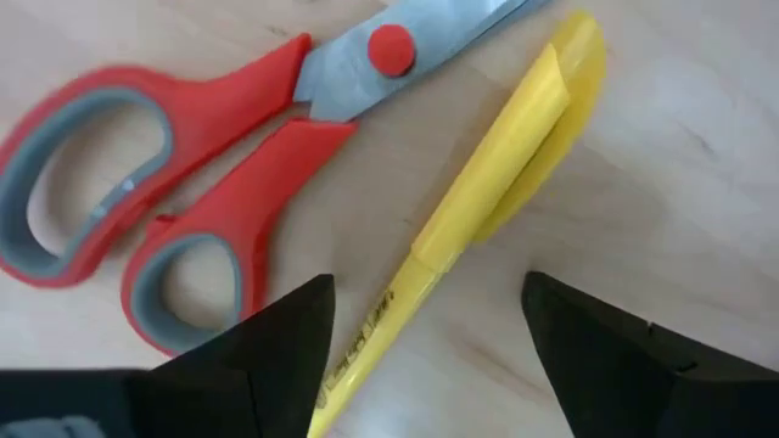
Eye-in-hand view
Hand frame: the yellow highlighter located at (x=539, y=125)'s up/down offset from the tool axis? -> 46 mm up
So is the red scissors located at (x=342, y=77) left of the fingers, or right of them? -> Left
lateral offset of the yellow highlighter located at (x=539, y=125) from the gripper fingers? -> 19 mm right
in the cam frame, jaws up or down toward the red scissors located at (x=342, y=77) -> Up
